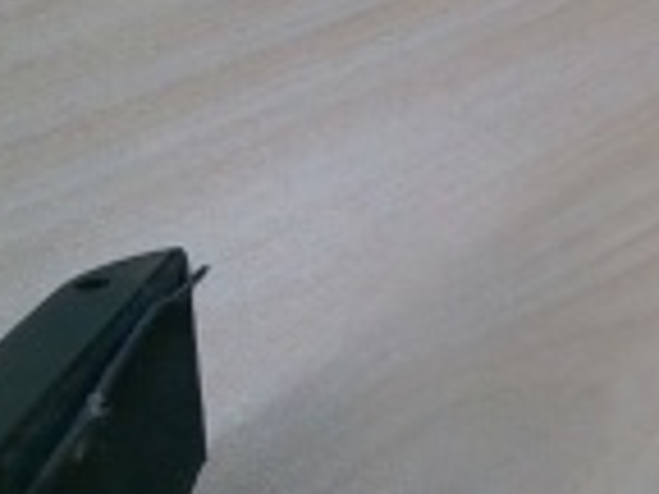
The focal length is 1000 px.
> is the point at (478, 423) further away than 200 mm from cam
no
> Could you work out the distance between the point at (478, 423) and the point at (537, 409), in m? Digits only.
0.010
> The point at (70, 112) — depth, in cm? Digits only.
15.1
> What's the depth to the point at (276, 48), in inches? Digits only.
6.4
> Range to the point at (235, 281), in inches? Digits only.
5.7
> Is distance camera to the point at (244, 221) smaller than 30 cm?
yes
